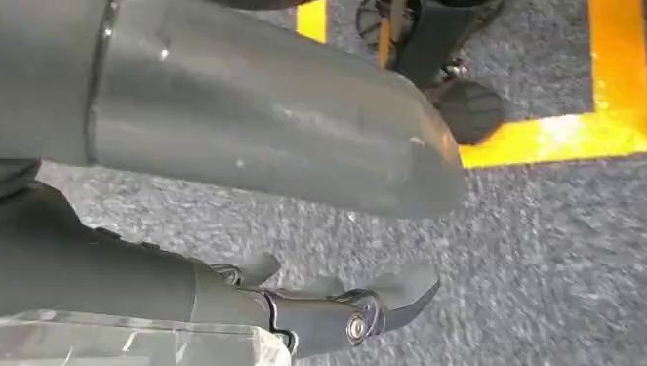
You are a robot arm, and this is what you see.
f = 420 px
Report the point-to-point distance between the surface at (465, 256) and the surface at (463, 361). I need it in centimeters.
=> 13.4 centimeters.
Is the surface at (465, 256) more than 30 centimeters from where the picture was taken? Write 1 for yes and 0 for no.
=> 1
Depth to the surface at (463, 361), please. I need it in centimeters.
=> 54.3 centimeters.
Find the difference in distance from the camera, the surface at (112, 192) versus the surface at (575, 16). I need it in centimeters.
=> 31.2 centimeters.
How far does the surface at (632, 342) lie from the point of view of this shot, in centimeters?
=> 47.4 centimeters.
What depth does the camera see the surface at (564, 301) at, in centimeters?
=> 50.7 centimeters.
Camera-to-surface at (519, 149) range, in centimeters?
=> 55.4 centimeters.
